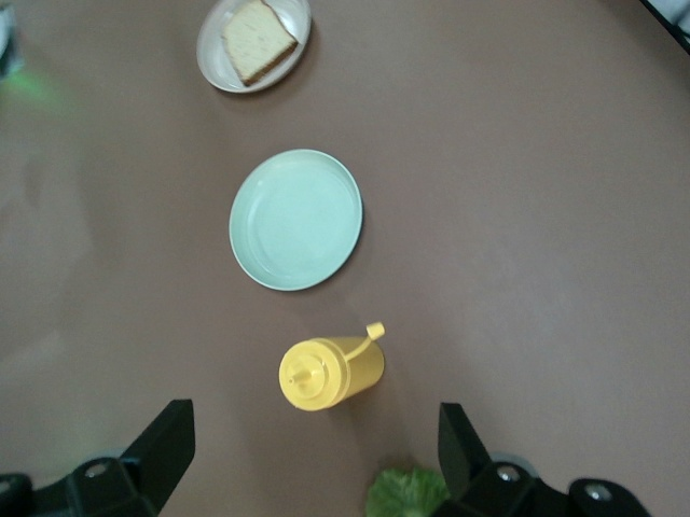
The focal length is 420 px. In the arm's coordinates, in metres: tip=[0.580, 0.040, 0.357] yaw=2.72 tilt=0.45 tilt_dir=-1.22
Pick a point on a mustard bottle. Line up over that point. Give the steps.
Mustard bottle: at (329, 372)
Where the gripper would land: (434, 366)
Offset right in the image ~ -0.071 m
Offset up in the image ~ 0.003 m
Image right, in the arm's axes = (cos(yaw), sin(yaw)) = (cos(2.72), sin(2.72)) = (-0.912, 0.409)
Image up, in the arm's axes = (-sin(yaw), cos(yaw)) = (-0.409, -0.912)
Move = offset right * image right + offset up * image up = -0.071 * (-0.912, 0.409) + 0.003 * (-0.409, -0.912) = (0.064, -0.032) m
Goal = tip + move = (0.580, 0.040) + (0.064, -0.032) = (0.644, 0.008) m
Length of the move = sqrt(0.064**2 + (-0.032)**2) = 0.072 m
Lined up before moving (within 0.02 m)? 0.072 >= 0.02, so no
